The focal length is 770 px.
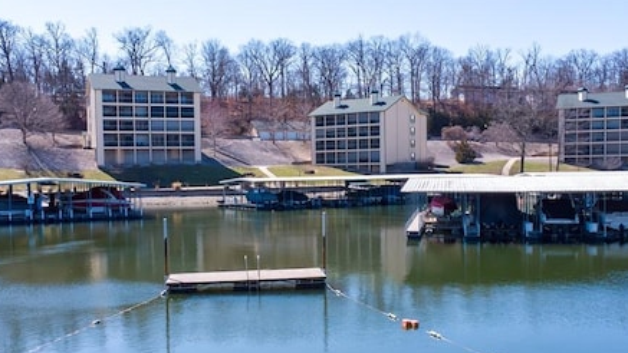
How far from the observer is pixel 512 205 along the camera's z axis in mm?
39766

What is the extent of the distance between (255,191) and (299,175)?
45.1 ft

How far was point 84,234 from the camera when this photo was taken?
148 feet

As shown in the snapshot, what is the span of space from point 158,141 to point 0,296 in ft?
177

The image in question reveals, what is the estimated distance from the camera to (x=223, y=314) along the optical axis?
22657 millimetres

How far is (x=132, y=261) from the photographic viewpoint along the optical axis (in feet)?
110

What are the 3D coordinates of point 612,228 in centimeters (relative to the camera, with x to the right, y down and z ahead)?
(1474, 259, 3751)

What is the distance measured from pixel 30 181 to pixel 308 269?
28.6 metres

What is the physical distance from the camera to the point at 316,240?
40.6m

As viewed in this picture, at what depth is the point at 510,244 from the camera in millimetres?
36061

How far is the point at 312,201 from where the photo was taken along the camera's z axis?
64.5 meters

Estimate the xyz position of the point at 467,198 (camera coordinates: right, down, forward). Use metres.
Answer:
(8.56, 1.24, 42.52)

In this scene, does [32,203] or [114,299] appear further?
[32,203]

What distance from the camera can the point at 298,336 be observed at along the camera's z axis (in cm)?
2015

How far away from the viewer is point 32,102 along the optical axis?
7892cm

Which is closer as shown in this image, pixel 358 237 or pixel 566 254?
pixel 566 254

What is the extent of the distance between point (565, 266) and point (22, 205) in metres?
38.3

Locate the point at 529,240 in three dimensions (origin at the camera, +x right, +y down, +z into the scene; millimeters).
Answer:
(10492, 3113, 37049)

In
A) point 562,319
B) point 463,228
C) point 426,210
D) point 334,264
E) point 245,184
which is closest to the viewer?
point 562,319

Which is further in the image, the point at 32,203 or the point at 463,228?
the point at 32,203

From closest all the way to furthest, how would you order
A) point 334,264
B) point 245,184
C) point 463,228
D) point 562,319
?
1. point 562,319
2. point 334,264
3. point 463,228
4. point 245,184

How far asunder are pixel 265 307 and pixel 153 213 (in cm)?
3767

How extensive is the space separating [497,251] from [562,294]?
9395 millimetres
